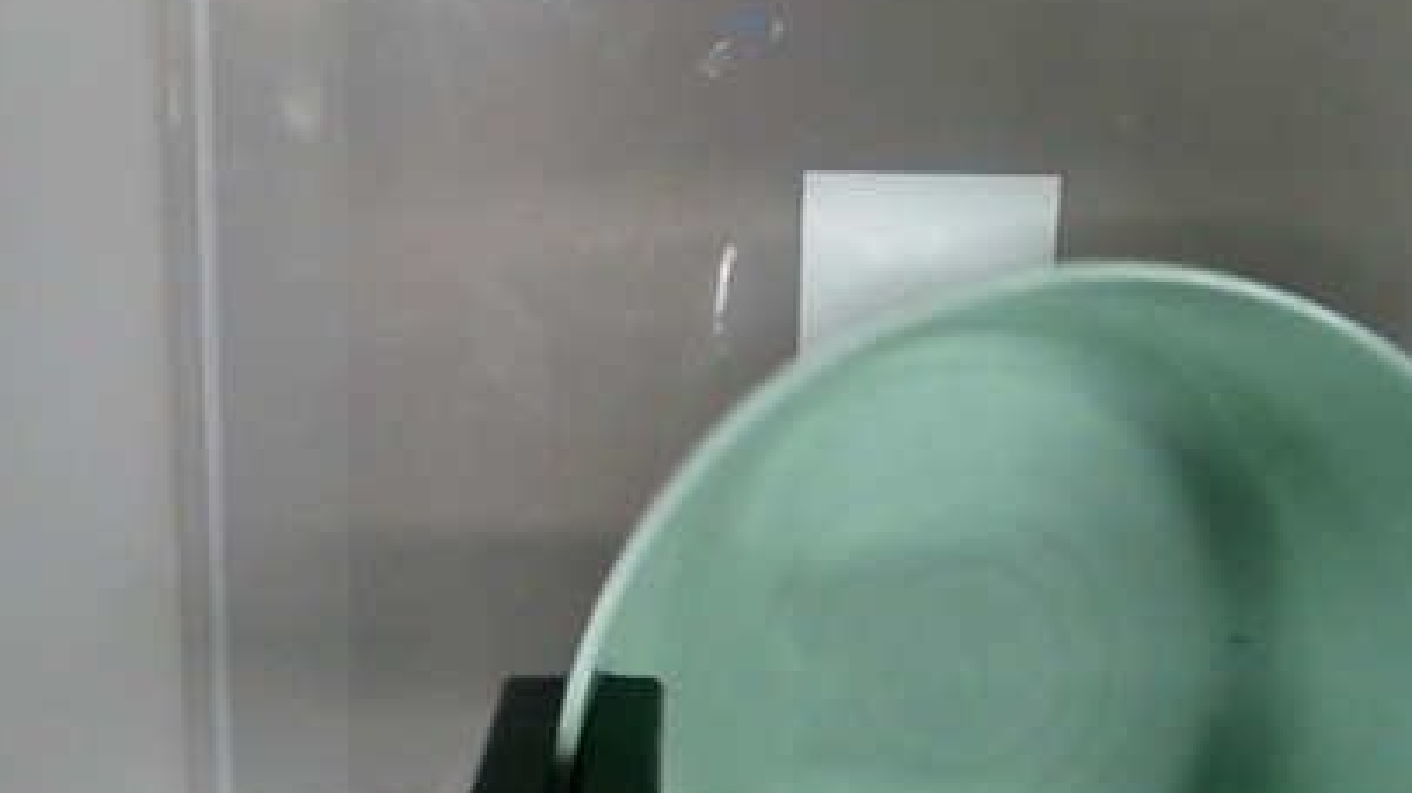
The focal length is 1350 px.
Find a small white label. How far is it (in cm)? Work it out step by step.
Pixel: (888, 238)
Edge pixels: (805, 260), (1048, 260)
Size in the image = 1048 − 805 = 243 px
Real size ≈ 3.4 cm
Distance from the camera = focal length × real size ÷ size in the image = 1350 × 3.4 ÷ 243 = 18.9 cm
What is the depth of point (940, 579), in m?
0.197
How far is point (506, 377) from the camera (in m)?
0.199
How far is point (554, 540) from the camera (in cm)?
20.4
